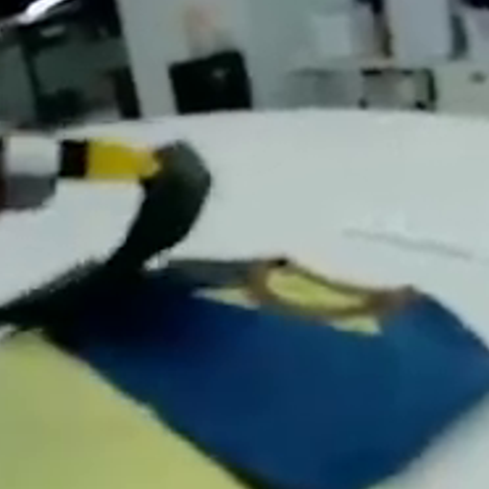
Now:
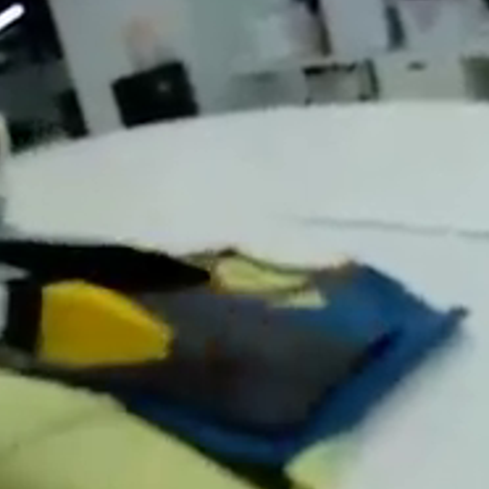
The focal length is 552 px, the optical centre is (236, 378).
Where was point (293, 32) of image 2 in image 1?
[354, 32]
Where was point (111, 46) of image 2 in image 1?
[171, 29]
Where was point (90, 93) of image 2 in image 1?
[146, 74]
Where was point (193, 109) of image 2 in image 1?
[248, 101]
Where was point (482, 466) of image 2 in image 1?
out of view
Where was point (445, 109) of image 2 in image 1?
out of view
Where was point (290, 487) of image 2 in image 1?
out of view
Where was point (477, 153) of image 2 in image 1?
out of view
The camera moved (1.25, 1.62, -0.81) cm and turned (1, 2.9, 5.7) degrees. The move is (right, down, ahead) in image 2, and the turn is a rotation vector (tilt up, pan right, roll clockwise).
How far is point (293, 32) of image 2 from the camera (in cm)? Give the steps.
Same point in image 1: (354, 32)
Lens distortion: too large to triangulate
Depth ~ 224.6 cm
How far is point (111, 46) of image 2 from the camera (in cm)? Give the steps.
Same point in image 1: (171, 29)
Lens distortion: too large to triangulate
Depth ~ 261.7 cm
